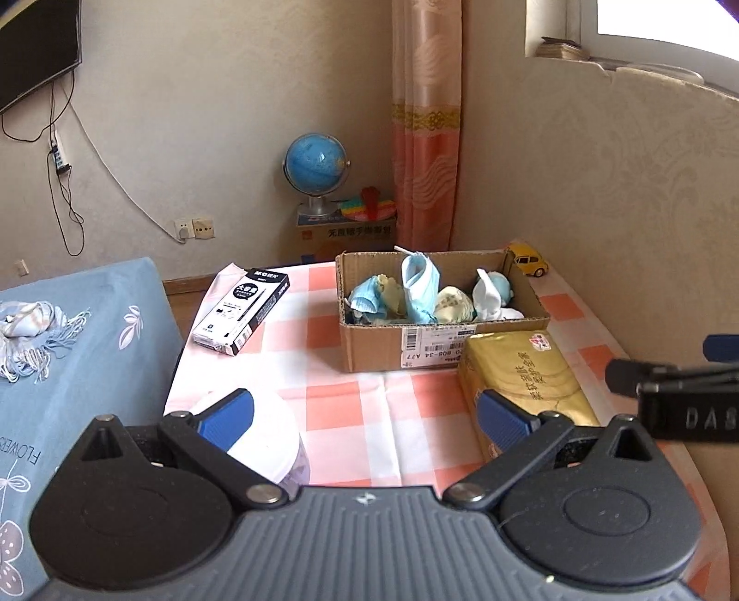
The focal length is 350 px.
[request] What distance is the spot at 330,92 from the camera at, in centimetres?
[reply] About 103 cm from the camera.
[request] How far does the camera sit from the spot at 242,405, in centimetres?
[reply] Close to 13 cm.
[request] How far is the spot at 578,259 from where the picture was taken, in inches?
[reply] 19 in or so.
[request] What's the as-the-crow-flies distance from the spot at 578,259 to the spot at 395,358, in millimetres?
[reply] 357 mm
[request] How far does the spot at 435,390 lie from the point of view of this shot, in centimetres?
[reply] The spot at 435,390 sits about 35 cm away.
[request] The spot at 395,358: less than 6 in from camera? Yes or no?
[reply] No.
